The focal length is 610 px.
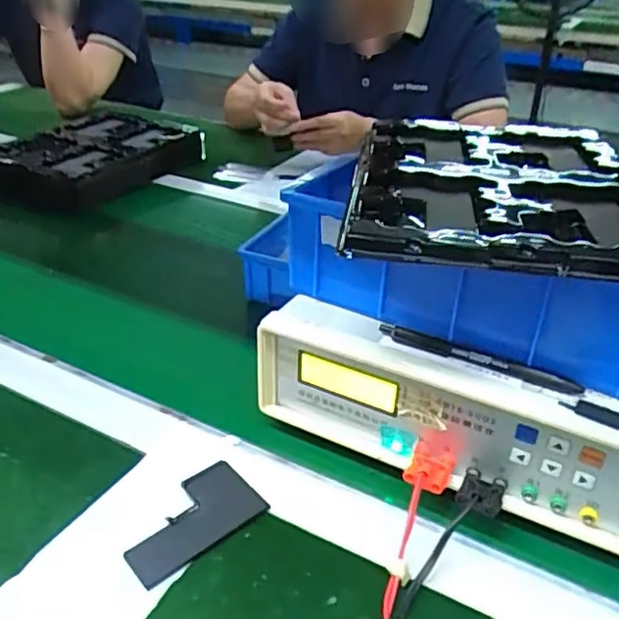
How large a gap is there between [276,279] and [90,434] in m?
0.25

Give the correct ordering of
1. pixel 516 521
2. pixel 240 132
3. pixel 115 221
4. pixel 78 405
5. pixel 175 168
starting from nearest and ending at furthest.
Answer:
pixel 516 521 → pixel 78 405 → pixel 115 221 → pixel 175 168 → pixel 240 132

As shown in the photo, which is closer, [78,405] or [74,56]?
[78,405]

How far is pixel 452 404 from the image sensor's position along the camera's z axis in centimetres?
41.6

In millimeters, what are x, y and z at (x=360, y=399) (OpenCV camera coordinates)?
(39, 68, 460)

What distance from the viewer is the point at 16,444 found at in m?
0.48

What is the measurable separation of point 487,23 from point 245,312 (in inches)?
34.96

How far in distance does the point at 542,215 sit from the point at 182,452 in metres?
0.34

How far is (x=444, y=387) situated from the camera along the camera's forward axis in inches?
16.21

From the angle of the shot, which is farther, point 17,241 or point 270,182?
point 270,182

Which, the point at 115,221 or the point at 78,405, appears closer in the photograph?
the point at 78,405

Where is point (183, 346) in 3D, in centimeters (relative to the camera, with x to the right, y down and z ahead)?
(-13.2, 3.9, 63.8)

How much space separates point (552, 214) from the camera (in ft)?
1.36

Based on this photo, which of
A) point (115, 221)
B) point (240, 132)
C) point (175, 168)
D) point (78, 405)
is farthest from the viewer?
point (240, 132)

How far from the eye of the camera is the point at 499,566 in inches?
16.02

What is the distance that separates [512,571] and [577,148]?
381mm

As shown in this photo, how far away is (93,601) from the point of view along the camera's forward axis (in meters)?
0.52

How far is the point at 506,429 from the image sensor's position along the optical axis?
1.328 feet

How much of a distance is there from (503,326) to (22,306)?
579 mm

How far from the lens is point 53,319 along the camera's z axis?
0.72m

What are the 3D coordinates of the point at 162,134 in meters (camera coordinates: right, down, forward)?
(-0.274, -0.325, 1.126)

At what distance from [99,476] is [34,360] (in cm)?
18.2

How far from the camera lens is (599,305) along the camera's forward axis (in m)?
0.36
